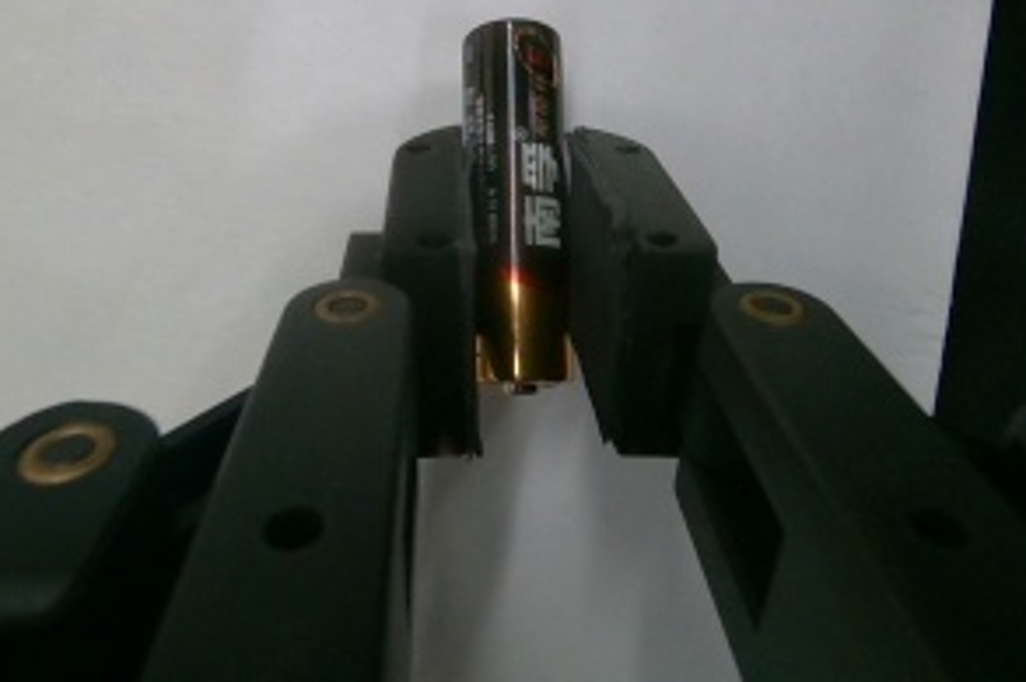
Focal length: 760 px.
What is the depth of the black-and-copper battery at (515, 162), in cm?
10.4
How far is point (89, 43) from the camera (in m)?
0.118
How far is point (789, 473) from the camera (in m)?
0.059
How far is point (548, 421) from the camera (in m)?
0.114
